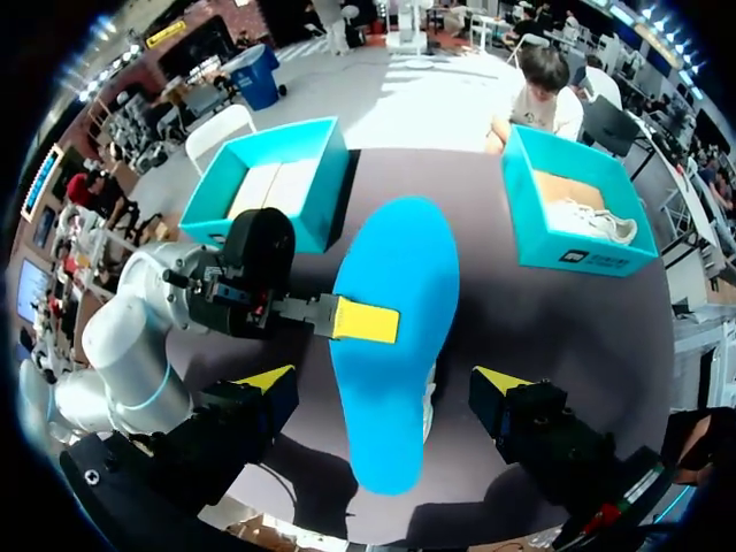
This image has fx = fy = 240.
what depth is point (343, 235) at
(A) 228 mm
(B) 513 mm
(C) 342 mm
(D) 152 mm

(B) 513 mm

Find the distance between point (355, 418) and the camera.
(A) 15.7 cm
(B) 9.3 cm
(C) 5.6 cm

(A) 15.7 cm

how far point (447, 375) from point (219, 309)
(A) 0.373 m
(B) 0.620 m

(A) 0.373 m

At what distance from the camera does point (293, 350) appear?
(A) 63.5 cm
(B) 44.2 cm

(B) 44.2 cm

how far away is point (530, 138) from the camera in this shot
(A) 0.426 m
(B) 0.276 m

(A) 0.426 m

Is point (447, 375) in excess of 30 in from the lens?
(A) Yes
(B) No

(B) No

